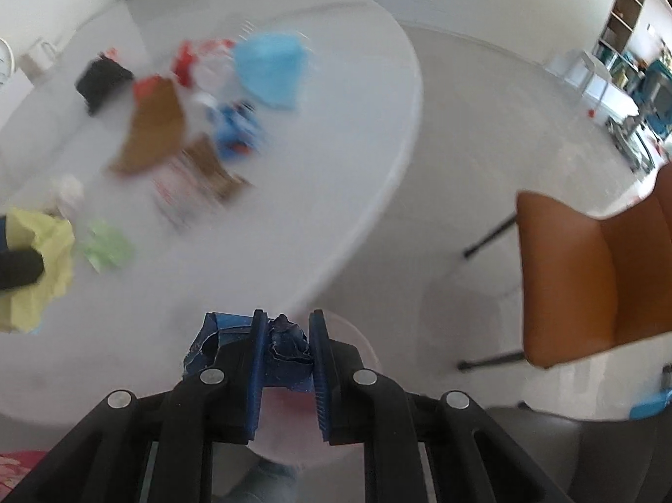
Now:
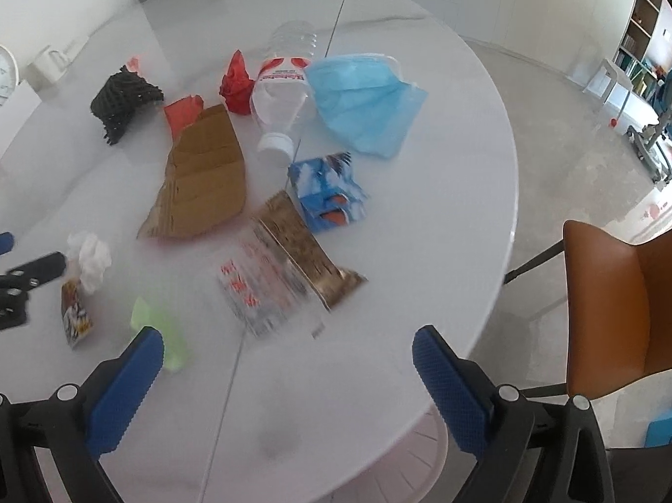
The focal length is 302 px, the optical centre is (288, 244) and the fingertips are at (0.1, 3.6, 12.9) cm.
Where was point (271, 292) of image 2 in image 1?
[185, 196]
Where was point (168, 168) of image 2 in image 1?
[131, 129]
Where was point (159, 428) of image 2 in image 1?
[103, 310]
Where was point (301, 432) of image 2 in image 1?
[197, 301]
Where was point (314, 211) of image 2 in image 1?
[221, 142]
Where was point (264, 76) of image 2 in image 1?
[205, 55]
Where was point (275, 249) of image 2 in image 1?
[191, 168]
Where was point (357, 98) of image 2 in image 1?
[267, 65]
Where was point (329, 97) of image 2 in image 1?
[246, 66]
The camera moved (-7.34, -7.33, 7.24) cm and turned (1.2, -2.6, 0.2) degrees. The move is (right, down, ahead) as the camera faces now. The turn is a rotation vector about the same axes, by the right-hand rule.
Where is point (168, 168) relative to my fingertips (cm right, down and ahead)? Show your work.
In image 1: (131, 129)
Lens distortion: too large to triangulate
Depth ≈ 29.0 cm
Right of the camera ≈ -12.5 cm
Down from the camera ≈ -7.9 cm
From the fingertips = (right, down, depth) - fingertips = (-12.5, -7.9, 29.0) - (0.1, 3.6, 12.9) = (-12.6, -11.5, 16.1) cm
Would closing now pinch that exact spot? no
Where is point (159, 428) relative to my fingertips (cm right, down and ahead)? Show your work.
In image 1: (103, 310)
Lens distortion: too large to triangulate
Depth ≈ 19.2 cm
Right of the camera ≈ -10.3 cm
Down from the camera ≈ 14.7 cm
From the fingertips = (right, down, depth) - fingertips = (-10.3, 14.7, 19.2) - (0.1, 3.6, 12.9) = (-10.4, 11.1, 6.3) cm
Would closing now pinch that exact spot? no
